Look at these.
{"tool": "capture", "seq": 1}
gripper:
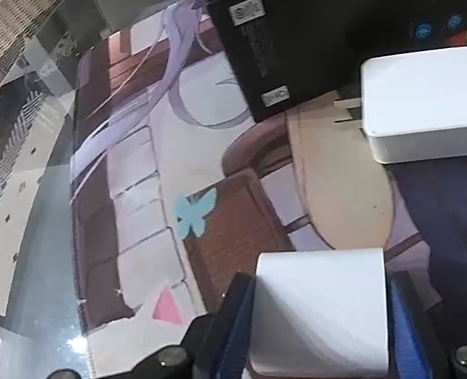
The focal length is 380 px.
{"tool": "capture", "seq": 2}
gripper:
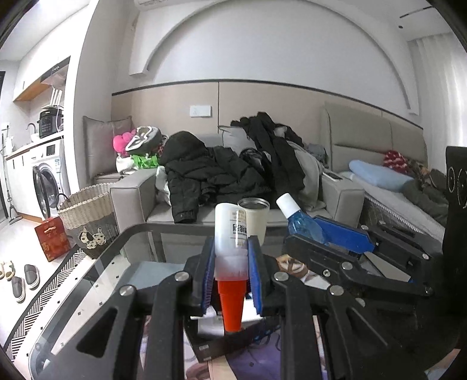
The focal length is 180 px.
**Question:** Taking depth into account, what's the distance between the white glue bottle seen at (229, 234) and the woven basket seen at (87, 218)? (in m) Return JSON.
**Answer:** {"answer_m": 1.141}

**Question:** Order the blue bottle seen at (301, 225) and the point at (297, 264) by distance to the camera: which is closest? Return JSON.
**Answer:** {"answer": "blue bottle seen at (301, 225)"}

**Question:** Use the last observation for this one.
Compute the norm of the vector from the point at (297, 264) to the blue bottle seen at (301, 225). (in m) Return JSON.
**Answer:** {"answer_m": 0.352}

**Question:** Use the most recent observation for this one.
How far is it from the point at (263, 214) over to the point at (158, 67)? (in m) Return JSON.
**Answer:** {"answer_m": 1.606}

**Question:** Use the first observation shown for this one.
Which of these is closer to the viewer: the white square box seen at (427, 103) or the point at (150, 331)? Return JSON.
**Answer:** {"answer": "white square box seen at (427, 103)"}

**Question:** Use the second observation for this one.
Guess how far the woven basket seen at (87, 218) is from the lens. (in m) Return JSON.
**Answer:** {"answer_m": 0.831}

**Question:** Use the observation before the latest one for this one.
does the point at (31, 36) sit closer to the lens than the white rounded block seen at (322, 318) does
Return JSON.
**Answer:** {"answer": false}

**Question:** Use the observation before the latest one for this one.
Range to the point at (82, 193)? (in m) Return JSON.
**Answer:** {"answer_m": 0.217}

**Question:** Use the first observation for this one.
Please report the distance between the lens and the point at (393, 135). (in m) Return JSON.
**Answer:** {"answer_m": 0.139}

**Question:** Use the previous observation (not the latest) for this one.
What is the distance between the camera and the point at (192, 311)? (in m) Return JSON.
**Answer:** {"answer_m": 0.155}

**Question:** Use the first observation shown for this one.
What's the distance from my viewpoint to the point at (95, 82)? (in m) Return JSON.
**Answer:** {"answer_m": 0.280}

